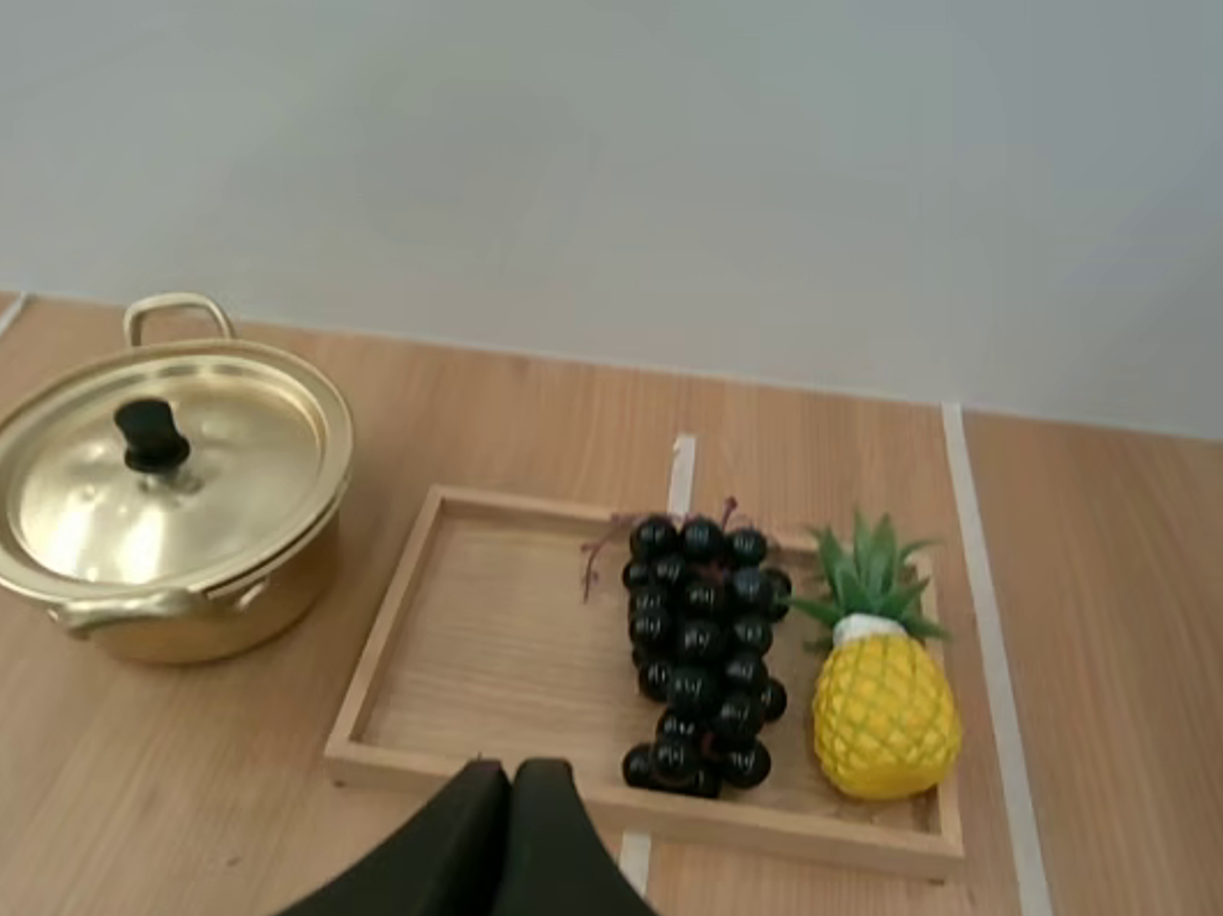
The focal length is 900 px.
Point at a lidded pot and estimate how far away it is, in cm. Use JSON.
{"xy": [151, 515], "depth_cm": 37.8}
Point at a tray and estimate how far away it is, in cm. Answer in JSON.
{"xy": [497, 654], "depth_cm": 42.0}
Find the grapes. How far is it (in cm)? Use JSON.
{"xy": [700, 654], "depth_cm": 37.0}
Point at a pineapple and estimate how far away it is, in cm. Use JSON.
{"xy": [884, 716], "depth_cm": 34.4}
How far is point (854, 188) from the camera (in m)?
0.47
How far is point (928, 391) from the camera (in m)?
0.56
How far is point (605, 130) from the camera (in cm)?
46.2
